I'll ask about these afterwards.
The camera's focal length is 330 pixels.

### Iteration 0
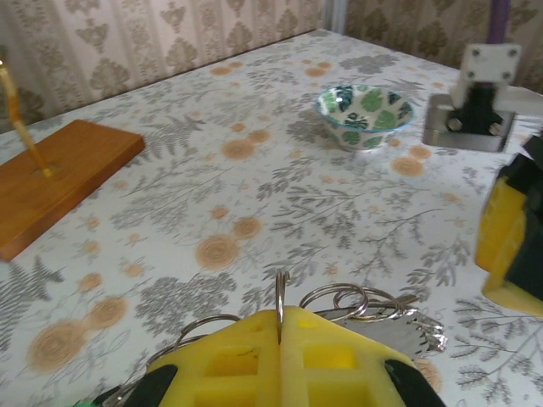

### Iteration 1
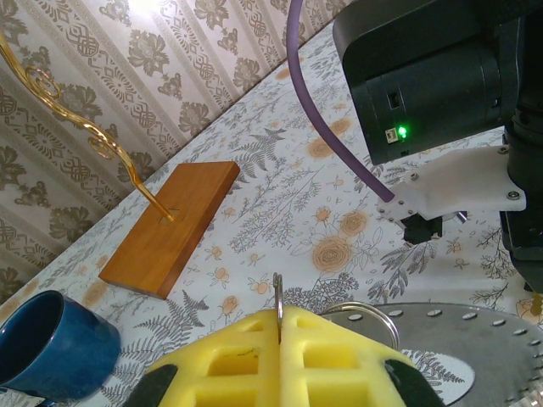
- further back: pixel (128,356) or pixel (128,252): Pixel (128,252)
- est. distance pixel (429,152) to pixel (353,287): 0.18 metres
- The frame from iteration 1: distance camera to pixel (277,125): 0.53 metres
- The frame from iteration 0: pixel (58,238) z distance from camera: 0.34 metres
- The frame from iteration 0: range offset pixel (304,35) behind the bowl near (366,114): 0.32 metres
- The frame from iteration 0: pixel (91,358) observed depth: 0.25 metres
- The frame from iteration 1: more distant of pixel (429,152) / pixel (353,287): Pixel (429,152)
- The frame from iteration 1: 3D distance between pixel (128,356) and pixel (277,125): 0.38 metres
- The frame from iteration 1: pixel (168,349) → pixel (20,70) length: 0.31 metres
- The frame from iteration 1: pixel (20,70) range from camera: 0.32 metres
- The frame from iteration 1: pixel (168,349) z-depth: 0.34 metres
